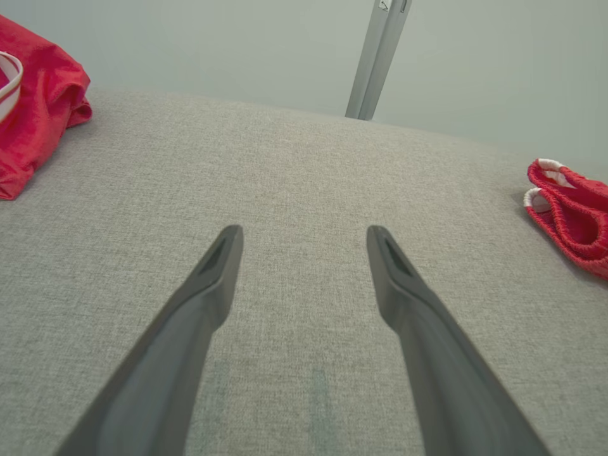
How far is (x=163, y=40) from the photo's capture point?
597mm

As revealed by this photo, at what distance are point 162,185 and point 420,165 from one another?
0.245 meters

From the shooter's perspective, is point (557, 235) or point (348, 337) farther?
point (557, 235)

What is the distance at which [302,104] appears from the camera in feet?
2.296

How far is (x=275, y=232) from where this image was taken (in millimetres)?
212

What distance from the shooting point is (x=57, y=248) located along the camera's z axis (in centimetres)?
17.5

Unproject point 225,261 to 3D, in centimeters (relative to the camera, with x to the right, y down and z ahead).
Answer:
(-2.1, 0.9, 8.4)

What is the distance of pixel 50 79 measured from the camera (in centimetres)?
22.6

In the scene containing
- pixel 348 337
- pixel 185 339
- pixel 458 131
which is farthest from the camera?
pixel 458 131

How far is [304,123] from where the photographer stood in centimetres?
35.7

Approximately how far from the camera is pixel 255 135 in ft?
1.008

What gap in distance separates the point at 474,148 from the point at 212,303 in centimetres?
41.8

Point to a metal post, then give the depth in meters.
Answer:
(377, 56), 0.647 meters

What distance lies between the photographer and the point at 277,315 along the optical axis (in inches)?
6.72

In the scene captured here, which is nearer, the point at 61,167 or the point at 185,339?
the point at 185,339

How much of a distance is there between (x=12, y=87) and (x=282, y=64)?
0.536 m

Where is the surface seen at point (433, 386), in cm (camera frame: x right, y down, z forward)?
(2.6, 3.2, 6.3)

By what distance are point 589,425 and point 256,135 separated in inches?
12.45
